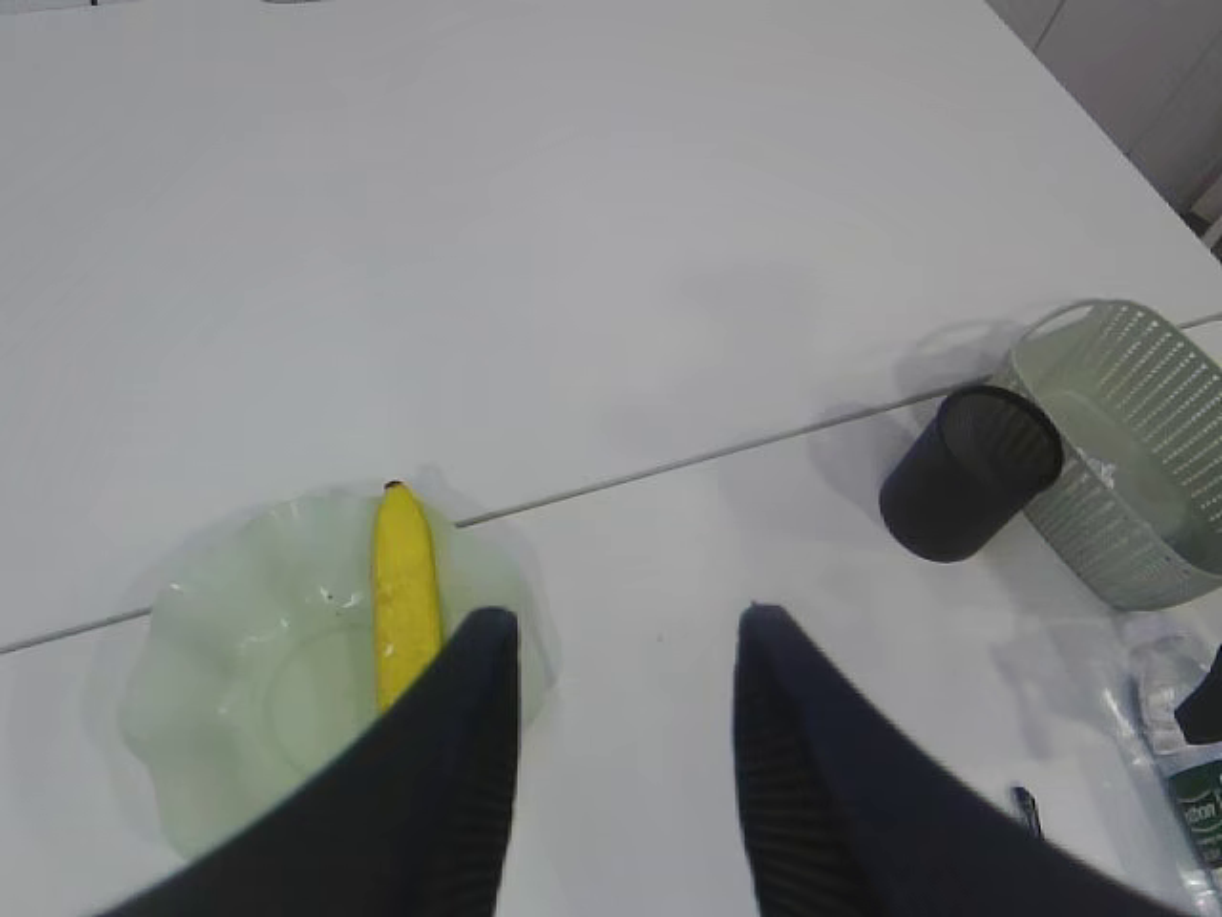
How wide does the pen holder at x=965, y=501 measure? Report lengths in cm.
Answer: Maybe 8.0 centimeters.
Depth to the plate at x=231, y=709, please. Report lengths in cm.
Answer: Roughly 53.3 centimeters from the viewpoint.
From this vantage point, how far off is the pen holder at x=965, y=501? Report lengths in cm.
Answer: About 60.2 centimeters from the camera.
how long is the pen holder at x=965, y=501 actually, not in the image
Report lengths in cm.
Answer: Approximately 13.0 centimeters.
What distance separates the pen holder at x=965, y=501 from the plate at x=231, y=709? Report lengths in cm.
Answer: roughly 45.9 centimeters
